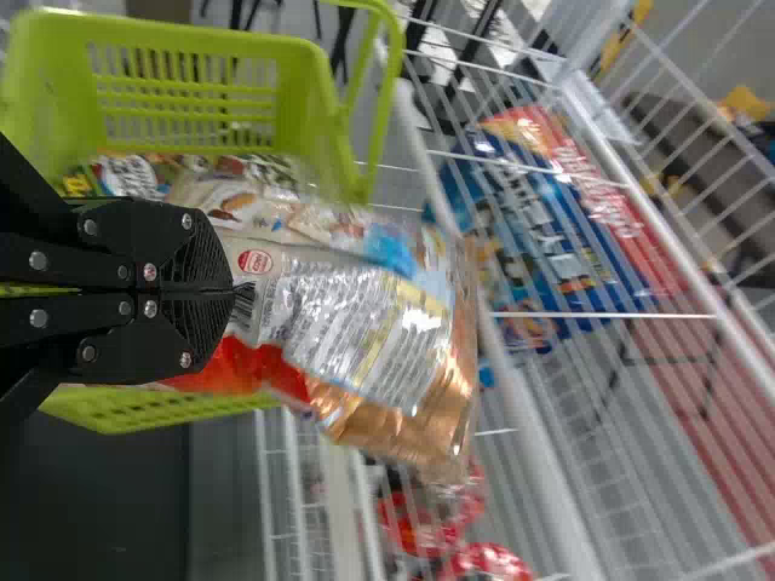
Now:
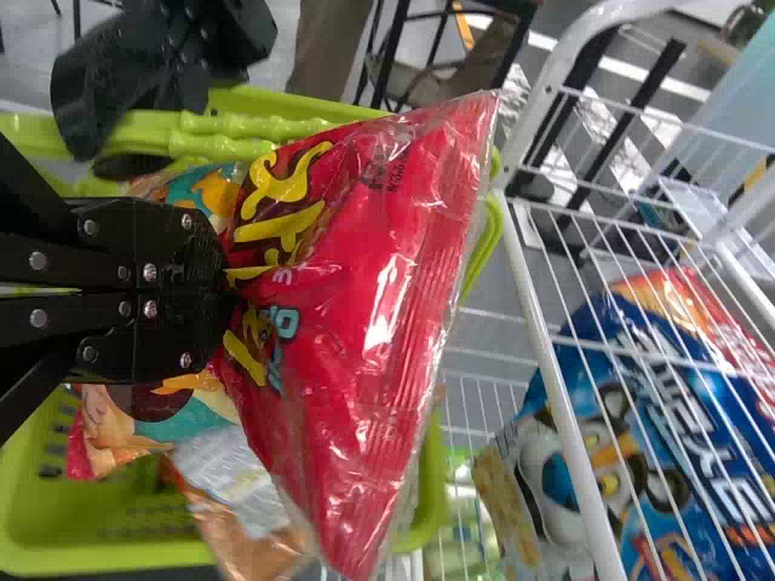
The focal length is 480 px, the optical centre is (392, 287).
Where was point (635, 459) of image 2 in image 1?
[498, 254]
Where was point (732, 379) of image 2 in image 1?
[564, 184]
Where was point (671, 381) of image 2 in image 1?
[522, 193]
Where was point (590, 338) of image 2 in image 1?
[465, 167]
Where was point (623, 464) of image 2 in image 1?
[490, 260]
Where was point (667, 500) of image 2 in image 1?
[520, 278]
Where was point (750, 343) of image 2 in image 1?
[581, 158]
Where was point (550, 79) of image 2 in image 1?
out of view
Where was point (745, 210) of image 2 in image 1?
[579, 53]
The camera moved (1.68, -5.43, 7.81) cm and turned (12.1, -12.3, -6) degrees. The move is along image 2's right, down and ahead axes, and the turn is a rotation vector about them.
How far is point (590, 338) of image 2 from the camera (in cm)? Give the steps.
Same point in image 1: (465, 167)
Lens distortion: small
Corrected for the turn = (465, 167) rotated by (-12.1, 12.3, 6) degrees = (580, 281)
Parallax in y = 281 - 338 = -57 px
Pixels from centre = 281 - 287 = -6 px
Depth = (focal length × move down - pixels from centre × move ahead) / parallax = (480 × (-5.43) - (-6) × 7.81) / (-57) = (-2606.4 - (-46.86)) / (-57) = -2559.54 / (-57) = 44.9 cm
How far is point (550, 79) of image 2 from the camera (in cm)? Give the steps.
Same point in image 1: out of view, so can't triangulate
Estimated depth ≈ 36.9 cm
